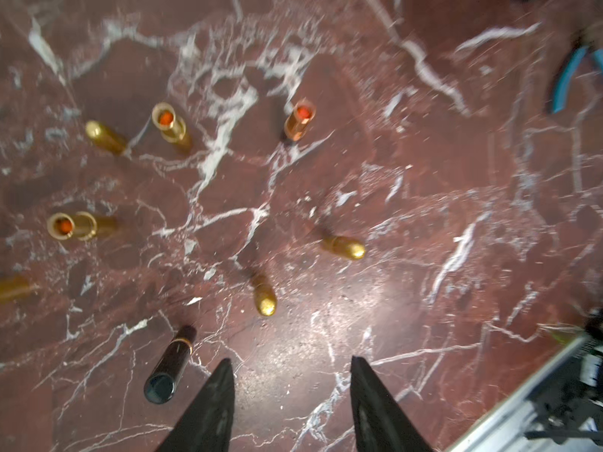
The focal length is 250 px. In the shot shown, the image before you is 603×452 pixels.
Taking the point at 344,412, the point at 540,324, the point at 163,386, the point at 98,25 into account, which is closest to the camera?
the point at 163,386

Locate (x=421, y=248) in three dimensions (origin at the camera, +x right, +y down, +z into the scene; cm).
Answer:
(13.7, 2.5, 29.7)

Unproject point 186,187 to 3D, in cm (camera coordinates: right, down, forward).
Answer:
(-11.1, -3.5, 23.9)

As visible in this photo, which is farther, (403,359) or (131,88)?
(403,359)

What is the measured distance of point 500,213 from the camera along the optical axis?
32.2cm

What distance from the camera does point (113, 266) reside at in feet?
0.740

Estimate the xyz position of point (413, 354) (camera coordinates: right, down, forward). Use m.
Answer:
(0.127, 0.138, 0.296)

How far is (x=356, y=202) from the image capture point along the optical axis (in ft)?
0.915

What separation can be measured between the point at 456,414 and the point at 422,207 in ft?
0.772

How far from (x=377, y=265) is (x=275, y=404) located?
174mm

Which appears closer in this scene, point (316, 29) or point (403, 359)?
point (316, 29)

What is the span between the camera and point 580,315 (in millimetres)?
352

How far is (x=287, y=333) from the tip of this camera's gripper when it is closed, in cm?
17.6

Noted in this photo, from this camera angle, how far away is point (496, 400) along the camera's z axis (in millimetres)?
322

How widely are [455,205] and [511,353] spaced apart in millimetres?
192

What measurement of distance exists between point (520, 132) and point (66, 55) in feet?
1.628

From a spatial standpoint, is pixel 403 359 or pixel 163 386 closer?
pixel 163 386

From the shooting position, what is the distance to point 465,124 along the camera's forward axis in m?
0.310

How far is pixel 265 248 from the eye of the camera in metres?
0.257

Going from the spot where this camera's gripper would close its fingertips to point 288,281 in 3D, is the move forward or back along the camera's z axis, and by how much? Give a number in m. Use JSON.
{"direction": "forward", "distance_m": 0.167}

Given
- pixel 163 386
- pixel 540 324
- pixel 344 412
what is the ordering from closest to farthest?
pixel 163 386
pixel 344 412
pixel 540 324

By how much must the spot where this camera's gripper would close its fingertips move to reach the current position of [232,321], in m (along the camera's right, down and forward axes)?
(-0.066, 0.039, 0.155)

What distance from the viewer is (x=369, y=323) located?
283 millimetres

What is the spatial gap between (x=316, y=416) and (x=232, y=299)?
0.148 m

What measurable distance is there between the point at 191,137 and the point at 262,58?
0.104 metres

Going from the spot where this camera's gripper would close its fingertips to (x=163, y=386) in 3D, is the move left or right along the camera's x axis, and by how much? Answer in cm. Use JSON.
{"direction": "left", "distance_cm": 8.8}

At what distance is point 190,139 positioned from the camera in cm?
23.1
